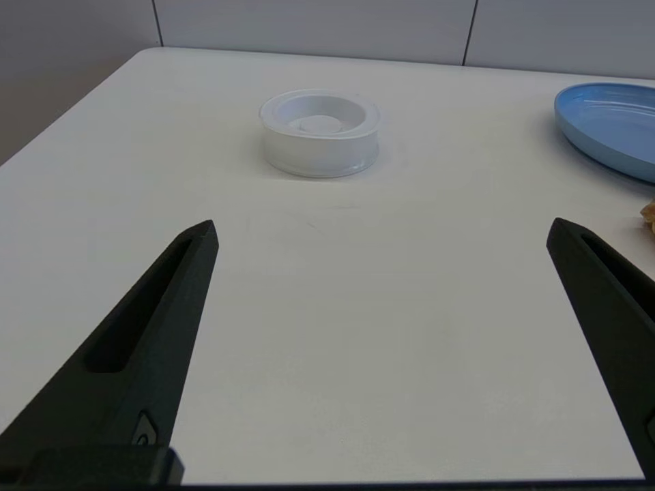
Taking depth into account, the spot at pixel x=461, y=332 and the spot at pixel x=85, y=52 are 0.618 meters apart.
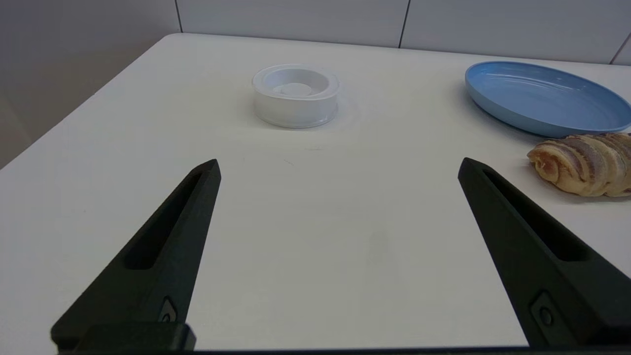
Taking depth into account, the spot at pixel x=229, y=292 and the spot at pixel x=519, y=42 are 0.649 meters apart.
